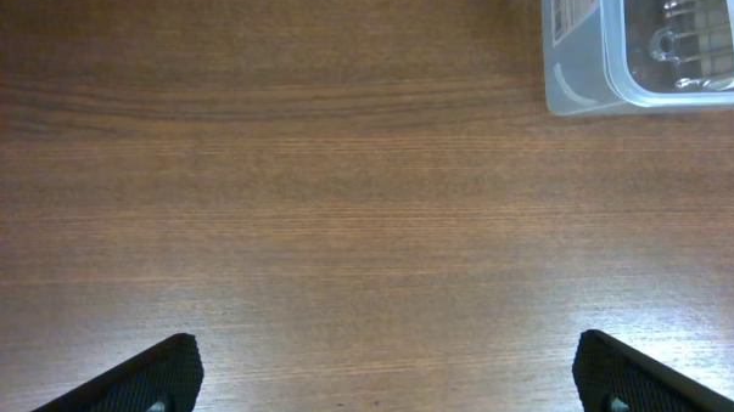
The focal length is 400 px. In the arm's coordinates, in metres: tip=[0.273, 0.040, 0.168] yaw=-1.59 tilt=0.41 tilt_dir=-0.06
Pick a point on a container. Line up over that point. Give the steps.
Container: pixel (650, 52)
Going straight down, the gripper lands at: (384, 249)
Gap right in the picture ~ 0.183 m
Gap up in the picture ~ 0.139 m
Picture right, in the arm's axes = (cos(yaw), sin(yaw)) = (cos(-1.59), sin(-1.59)) = (-0.019, -1.000)
Picture up, in the arm's axes = (-sin(yaw), cos(yaw)) = (1.000, -0.019)
Move = gap right * picture right + gap up * picture up = 0.183 * (-0.019, -1.000) + 0.139 * (1.000, -0.019) = (0.136, -0.186) m
Target = tip + move = (0.273, 0.040) + (0.136, -0.186) = (0.409, -0.146) m
Distance to move = sqrt(0.136**2 + (-0.186)**2) = 0.230 m
Lined up to begin with (within 0.02 m)? 0.230 >= 0.02, so no
